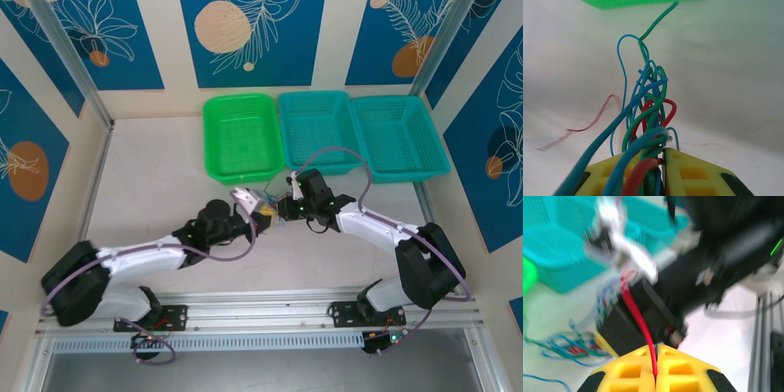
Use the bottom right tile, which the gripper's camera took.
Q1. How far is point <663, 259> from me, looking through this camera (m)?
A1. 0.540

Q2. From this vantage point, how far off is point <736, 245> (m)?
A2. 0.122

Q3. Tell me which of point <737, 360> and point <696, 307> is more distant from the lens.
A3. point <737, 360>

